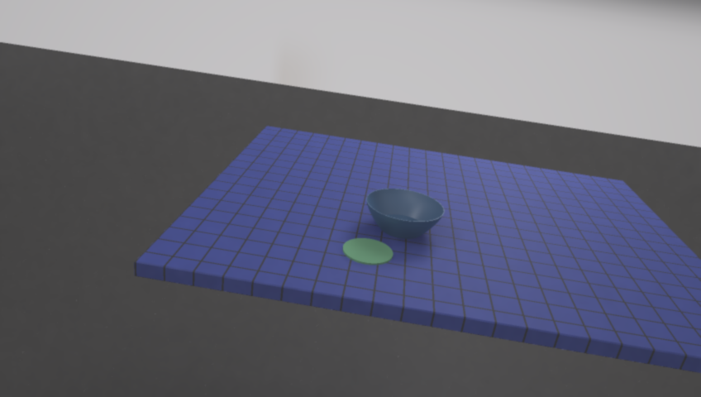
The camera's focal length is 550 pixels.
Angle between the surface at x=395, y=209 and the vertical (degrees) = 38
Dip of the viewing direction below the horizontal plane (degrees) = 23
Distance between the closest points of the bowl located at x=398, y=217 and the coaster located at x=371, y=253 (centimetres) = 3.4
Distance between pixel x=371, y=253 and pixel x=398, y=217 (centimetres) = 17.7
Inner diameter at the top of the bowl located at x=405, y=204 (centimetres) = 16.0
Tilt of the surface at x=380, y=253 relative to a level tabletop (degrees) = 0
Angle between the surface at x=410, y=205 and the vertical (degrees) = 33
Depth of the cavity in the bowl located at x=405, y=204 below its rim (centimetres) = 4.9
